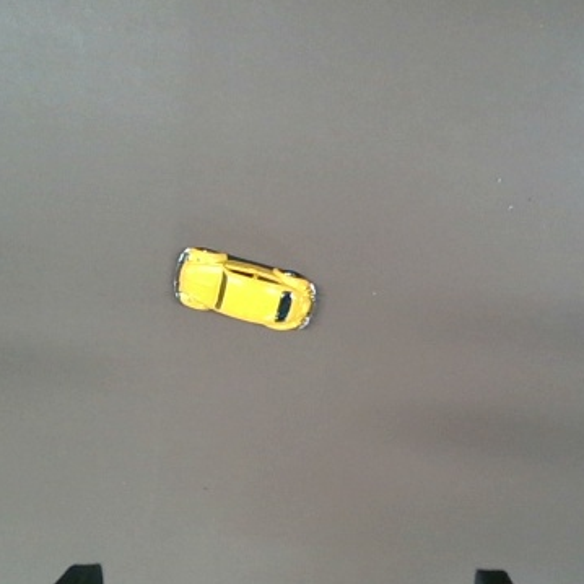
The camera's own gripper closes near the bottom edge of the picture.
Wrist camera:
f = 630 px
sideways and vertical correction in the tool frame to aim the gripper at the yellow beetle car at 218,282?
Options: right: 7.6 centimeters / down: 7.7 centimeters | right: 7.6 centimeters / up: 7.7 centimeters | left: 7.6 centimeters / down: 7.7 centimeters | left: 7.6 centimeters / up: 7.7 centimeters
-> left: 7.6 centimeters / up: 7.7 centimeters
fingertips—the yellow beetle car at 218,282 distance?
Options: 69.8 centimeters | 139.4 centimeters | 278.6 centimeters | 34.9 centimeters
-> 34.9 centimeters
